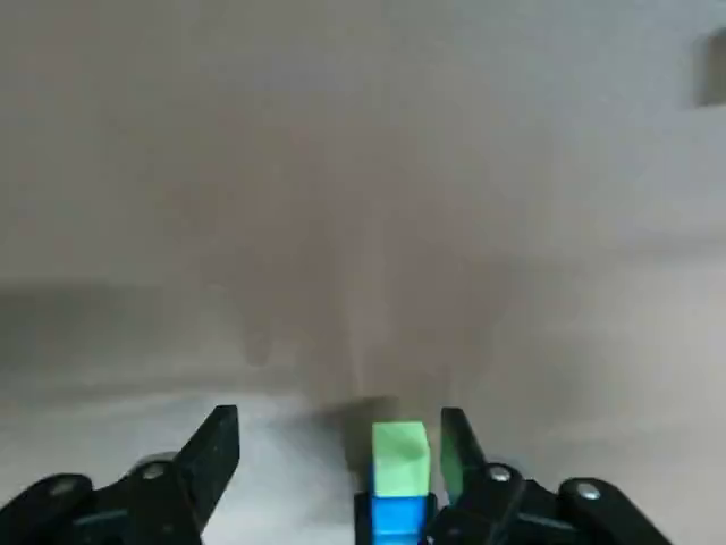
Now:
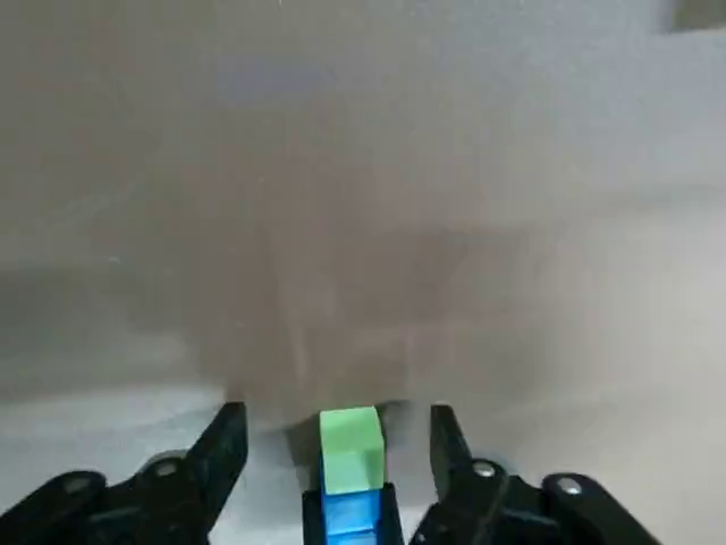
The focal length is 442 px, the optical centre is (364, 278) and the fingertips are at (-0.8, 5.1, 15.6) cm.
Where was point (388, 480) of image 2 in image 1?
[431, 490]
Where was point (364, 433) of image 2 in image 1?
[411, 444]
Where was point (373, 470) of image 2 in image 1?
[418, 479]
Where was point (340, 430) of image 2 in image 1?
[389, 440]
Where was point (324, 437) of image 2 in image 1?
[375, 446]
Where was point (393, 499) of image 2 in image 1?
[435, 507]
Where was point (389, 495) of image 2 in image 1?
[432, 504]
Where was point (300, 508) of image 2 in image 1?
[351, 508]
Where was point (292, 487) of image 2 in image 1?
[344, 489]
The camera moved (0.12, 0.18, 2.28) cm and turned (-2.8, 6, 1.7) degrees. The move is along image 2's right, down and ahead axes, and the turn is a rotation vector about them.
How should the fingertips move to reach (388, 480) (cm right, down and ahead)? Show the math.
In image 1: (431, 490)
Lens distortion: small
With the camera's turn undone = (431, 490) rotated by (2.8, -6, -1.7) degrees = (389, 461)
Shift in y = 461 − 480 = -19 px
Pixels from centre = 461 − 278 = 183 px
Depth = (focal length × move down − pixels from centre × move ahead) / shift = (442 × 0.18 − 183 × 2.28) / (-19) = (79.56 − 417.24) / (-19) = -337.68 / (-19) = 17.8 cm
Right of the camera = (x − centre x) × depth / focal length = (388 − 364) × 17.8 / 442 = 1.0 cm
Down from the camera = (y − centre y) × depth / focal length = (480 − 278) × 17.8 / 442 = 8.1 cm
From the fingertips = (right, down, depth) − fingertips = (1.0, 8.1, 17.8) − (-0.8, 5.1, 15.6) = (1.8, 3.0, 2.2) cm
Between the fingers? no
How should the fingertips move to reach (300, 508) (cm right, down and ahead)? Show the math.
In image 1: (351, 508)
Lens distortion: small
With the camera's turn undone = (351, 508) rotated by (2.8, -6, -1.7) degrees = (312, 484)
Shift in y = 484 − 508 = -24 px
Pixels from centre = 484 − 278 = 206 px
Depth = (focal length × move down − pixels from centre × move ahead) / shift = (442 × 0.18 − 206 × 2.28) / (-24) = (79.56 − 469.68) / (-24) = -390.12 / (-24) = 16.3 cm
Right of the camera = (x − centre x) × depth / focal length = (300 − 364) × 16.3 / 442 = -2.4 cm
Down from the camera = (y − centre y) × depth / focal length = (508 − 278) × 16.3 / 442 = 8.5 cm
From the fingertips = (right, down, depth) − fingertips = (-2.4, 8.5, 16.3) − (-0.8, 5.1, 15.6) = (-1.6, 3.4, 0.7) cm
Between the fingers? no
